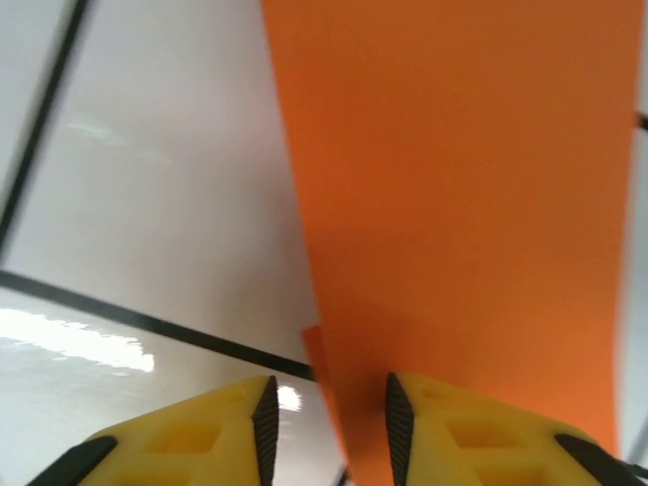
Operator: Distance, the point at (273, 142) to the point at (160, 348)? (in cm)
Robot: The real-world distance between the point at (273, 142) and the point at (160, 348) is approximately 5.7 cm.
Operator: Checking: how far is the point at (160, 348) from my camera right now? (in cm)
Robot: The range from the camera to the point at (160, 348) is 9.7 cm.
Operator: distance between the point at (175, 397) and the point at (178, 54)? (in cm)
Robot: Between the point at (175, 397) and the point at (178, 54), the distance is 8.1 cm.
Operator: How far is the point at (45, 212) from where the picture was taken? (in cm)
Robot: Along the camera's viewing axis, the point at (45, 212) is 8.6 cm out.
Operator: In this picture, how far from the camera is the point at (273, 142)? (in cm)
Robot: The camera's distance to the point at (273, 142) comes out to 9.4 cm.
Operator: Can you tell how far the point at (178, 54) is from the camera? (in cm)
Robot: The z-distance from the camera to the point at (178, 54) is 8.6 cm.
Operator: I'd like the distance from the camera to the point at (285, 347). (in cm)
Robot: The depth at the point at (285, 347) is 10.4 cm.
